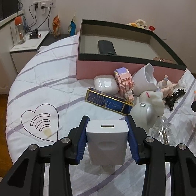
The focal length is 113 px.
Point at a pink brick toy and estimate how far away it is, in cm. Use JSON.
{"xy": [125, 83], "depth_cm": 18.1}
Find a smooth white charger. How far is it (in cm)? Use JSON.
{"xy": [107, 144], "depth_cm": 9.7}
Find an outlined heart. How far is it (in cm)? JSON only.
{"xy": [40, 121], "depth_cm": 14.4}
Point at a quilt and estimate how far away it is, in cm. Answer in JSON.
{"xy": [65, 86], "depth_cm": 20.0}
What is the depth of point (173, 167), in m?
0.055
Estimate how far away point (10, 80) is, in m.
0.754
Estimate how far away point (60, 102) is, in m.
0.175
